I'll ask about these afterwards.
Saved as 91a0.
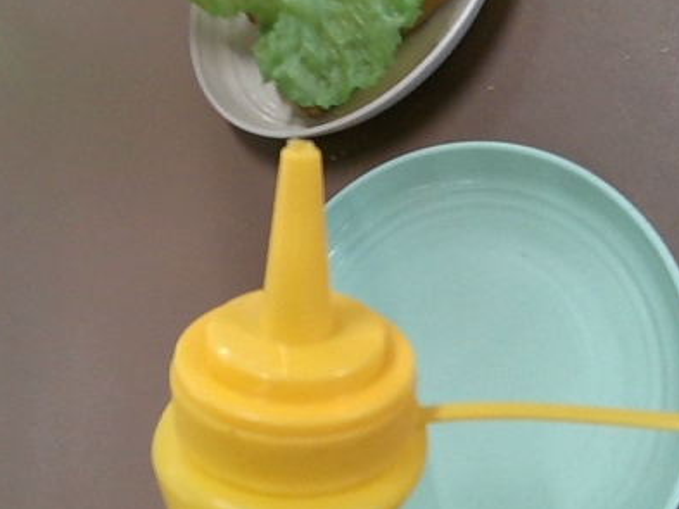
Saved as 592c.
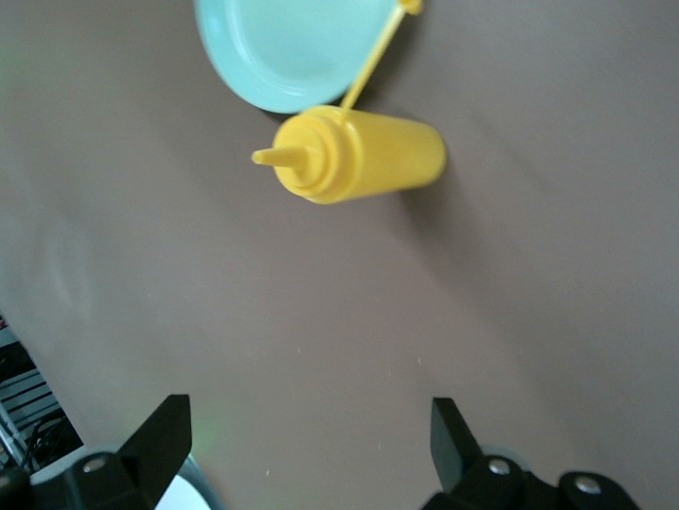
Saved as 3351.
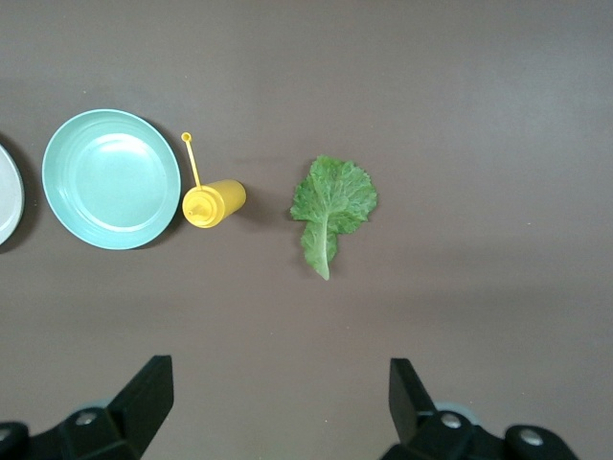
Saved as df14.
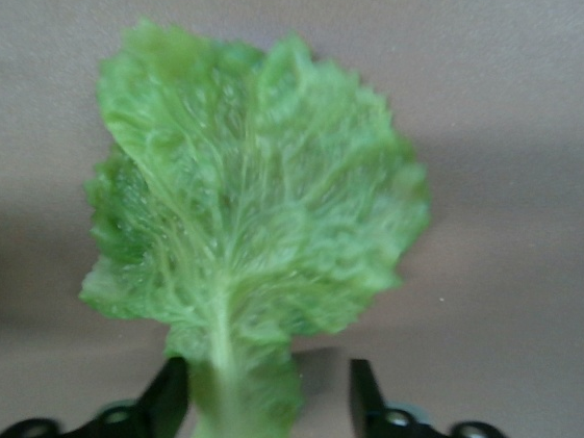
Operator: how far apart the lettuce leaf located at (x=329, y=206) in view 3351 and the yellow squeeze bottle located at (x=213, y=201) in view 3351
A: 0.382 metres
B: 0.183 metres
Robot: B
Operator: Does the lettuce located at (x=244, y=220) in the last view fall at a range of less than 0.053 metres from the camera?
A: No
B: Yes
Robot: A
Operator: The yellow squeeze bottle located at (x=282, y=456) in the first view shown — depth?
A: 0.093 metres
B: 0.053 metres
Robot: A
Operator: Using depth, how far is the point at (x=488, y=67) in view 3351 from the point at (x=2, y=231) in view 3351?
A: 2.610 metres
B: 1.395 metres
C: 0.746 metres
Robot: C
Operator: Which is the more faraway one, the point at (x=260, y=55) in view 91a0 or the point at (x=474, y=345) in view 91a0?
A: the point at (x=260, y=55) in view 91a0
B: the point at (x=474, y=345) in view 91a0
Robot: A
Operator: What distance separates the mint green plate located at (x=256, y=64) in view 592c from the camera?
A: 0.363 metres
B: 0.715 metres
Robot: A
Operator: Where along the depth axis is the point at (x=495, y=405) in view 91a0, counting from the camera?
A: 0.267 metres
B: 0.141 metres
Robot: A
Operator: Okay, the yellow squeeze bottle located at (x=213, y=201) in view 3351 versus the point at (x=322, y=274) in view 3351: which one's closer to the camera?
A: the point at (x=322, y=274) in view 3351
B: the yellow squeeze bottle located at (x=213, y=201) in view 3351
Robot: B
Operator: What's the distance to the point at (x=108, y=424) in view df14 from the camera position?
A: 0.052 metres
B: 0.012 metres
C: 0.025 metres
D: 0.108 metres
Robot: D
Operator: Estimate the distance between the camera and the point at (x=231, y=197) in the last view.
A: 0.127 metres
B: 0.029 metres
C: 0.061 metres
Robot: A
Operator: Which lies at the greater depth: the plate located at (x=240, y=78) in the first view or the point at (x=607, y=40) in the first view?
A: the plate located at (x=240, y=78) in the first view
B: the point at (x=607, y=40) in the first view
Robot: A
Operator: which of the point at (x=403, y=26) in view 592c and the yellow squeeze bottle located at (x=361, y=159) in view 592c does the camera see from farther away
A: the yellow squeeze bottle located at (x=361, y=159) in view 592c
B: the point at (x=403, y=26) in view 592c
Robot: B
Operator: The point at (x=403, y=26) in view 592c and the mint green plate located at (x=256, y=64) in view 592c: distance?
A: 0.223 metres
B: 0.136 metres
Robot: B
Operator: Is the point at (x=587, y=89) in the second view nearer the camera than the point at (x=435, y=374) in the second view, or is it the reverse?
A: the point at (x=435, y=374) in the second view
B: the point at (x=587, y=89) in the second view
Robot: B
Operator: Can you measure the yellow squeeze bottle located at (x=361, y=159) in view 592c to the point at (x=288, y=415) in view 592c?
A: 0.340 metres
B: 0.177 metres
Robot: A
